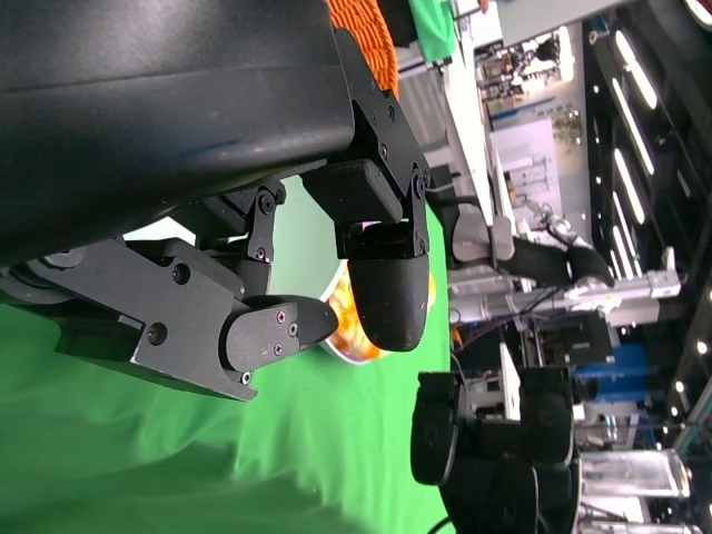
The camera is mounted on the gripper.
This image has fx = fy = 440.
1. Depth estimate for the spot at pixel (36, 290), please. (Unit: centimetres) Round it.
7 centimetres
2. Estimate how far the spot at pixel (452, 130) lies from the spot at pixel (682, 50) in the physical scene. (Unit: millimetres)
4795 millimetres
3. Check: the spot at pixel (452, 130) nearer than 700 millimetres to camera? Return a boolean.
False
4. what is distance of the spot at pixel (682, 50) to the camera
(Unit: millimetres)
4458 millimetres
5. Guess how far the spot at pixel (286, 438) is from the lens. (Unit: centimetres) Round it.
34 centimetres
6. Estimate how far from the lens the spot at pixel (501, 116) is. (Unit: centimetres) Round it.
582 centimetres
